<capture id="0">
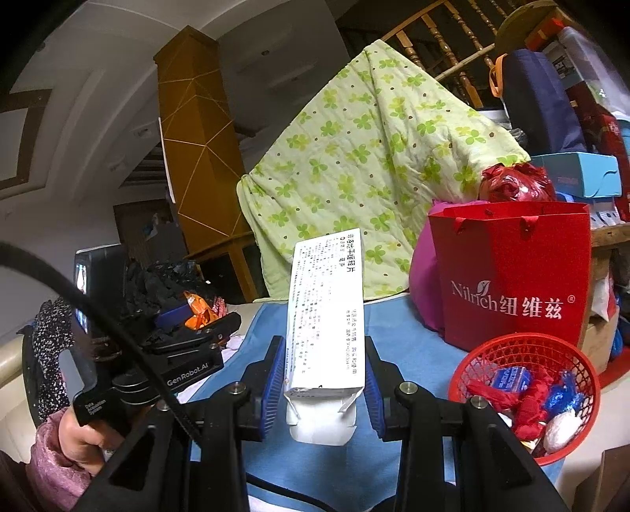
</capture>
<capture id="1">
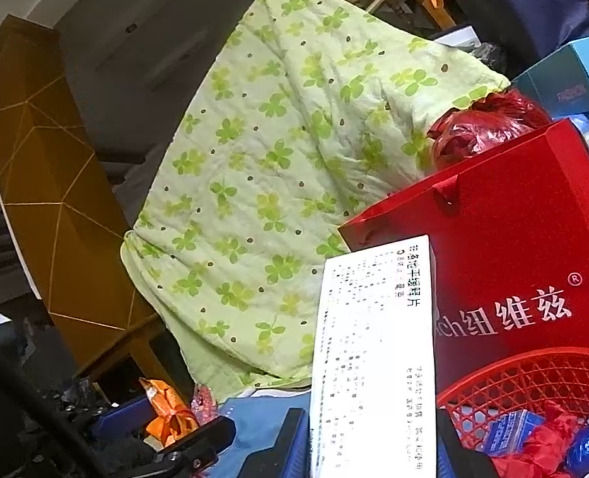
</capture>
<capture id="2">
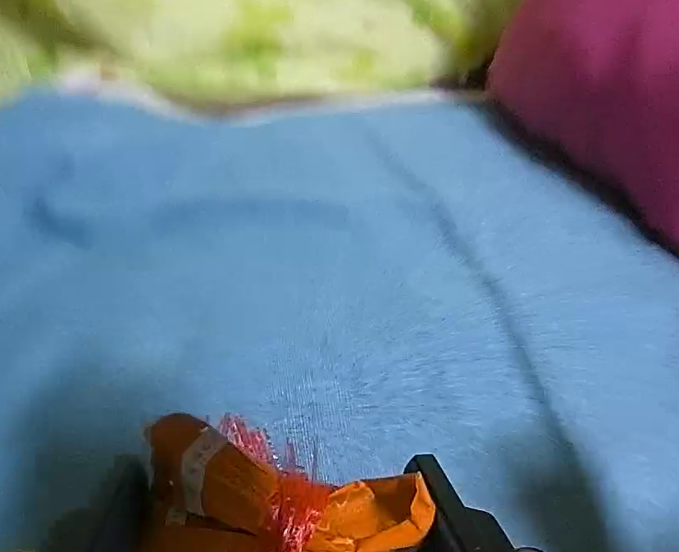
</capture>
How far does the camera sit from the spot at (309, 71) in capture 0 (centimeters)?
~246.0 centimetres

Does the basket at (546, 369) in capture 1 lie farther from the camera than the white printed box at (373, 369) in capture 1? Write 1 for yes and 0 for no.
1

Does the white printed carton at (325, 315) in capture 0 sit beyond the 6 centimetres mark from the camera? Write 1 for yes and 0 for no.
1

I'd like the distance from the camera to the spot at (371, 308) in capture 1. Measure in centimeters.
~12.7 centimetres

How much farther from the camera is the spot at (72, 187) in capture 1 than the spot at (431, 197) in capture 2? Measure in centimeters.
106.9 centimetres

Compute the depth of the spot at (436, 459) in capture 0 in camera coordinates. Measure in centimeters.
~4.4 centimetres

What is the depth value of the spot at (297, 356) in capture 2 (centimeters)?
~26.0 centimetres

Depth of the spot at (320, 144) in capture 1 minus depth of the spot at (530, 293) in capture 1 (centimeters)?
~77.5 centimetres

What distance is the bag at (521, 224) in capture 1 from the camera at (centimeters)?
~29.9 centimetres

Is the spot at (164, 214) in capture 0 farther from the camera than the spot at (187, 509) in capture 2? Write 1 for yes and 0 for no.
1

